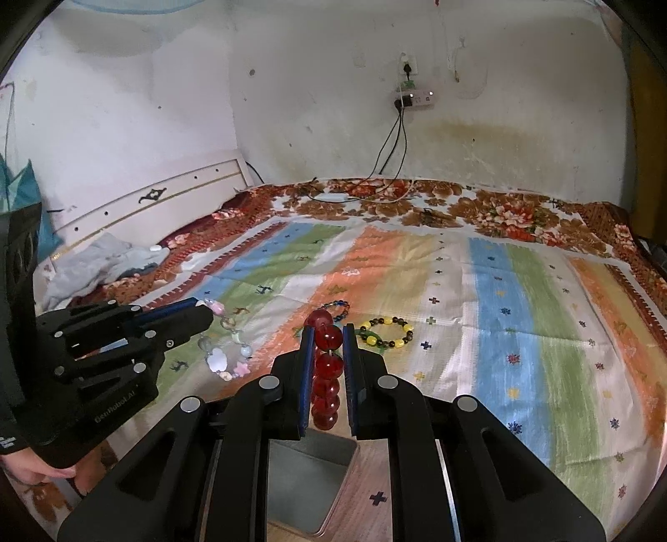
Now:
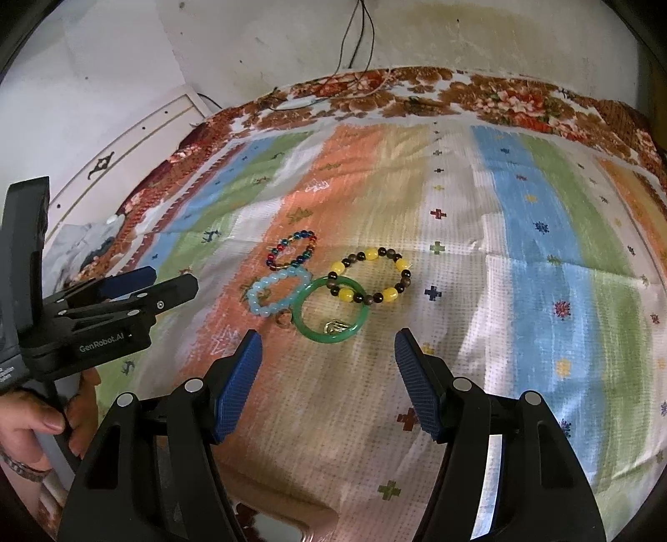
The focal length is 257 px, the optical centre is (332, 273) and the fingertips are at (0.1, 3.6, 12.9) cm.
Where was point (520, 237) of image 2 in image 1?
[487, 317]
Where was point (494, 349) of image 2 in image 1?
[463, 378]
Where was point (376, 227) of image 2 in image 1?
[391, 305]
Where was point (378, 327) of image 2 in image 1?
[390, 361]
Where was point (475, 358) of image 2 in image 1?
[450, 382]
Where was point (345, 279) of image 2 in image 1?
[371, 332]
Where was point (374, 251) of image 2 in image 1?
[390, 319]
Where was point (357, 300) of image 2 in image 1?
[378, 344]
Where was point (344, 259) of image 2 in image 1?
[370, 320]
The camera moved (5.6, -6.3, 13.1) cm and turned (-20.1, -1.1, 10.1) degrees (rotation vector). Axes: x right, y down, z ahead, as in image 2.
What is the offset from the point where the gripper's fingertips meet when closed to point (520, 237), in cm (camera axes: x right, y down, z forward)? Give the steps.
Same point in image 1: (487, 317)
Lens distortion: too large to triangulate
Estimated depth ≈ 23.3 cm
Right of the camera ≈ 21.3 cm
Down from the camera ≈ -4.0 cm
From the fingertips = (right, down, depth) - fingertips = (21.3, -4.0, 23.3) - (0.1, 3.6, 12.9) = (21.2, -7.6, 10.4) cm
Between the fingers? no
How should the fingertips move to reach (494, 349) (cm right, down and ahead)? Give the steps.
Same point in image 1: (463, 378)
Lens distortion: too large to triangulate
Estimated depth ≈ 17.6 cm
Right of the camera ≈ 13.5 cm
Down from the camera ≈ 6.4 cm
From the fingertips = (right, down, depth) - fingertips = (13.5, 6.4, 17.6) - (0.1, 3.6, 12.9) = (13.4, 2.8, 4.7) cm
Between the fingers? no
